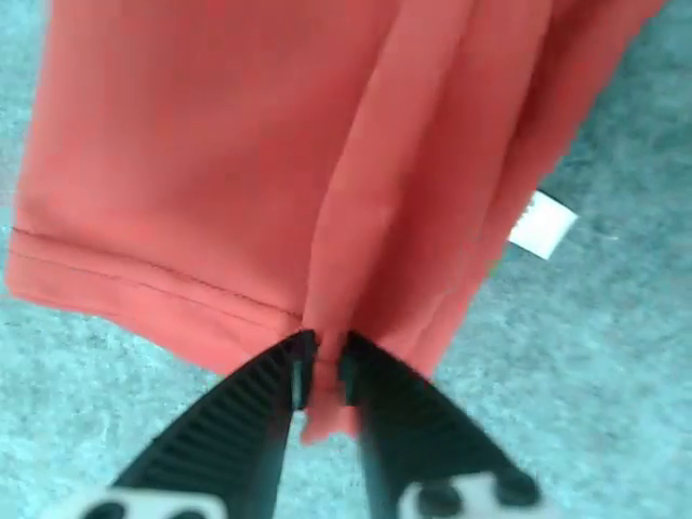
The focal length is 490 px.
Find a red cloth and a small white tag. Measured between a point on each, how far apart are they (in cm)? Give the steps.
Red cloth: at (251, 172), depth ≈ 13.2 cm
Small white tag: at (546, 221), depth ≈ 13.1 cm
Offset in the image plane ≈ 8.0 cm
Depth offset = 13.2 - 13.1 = 0.1 cm
Total distance = √(offset in the image plane² + depth offset²) = √(8.0² + 0.1²) = 8.0 cm
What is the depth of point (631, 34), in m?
0.11
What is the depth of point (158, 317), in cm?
14.7
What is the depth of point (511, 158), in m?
0.12
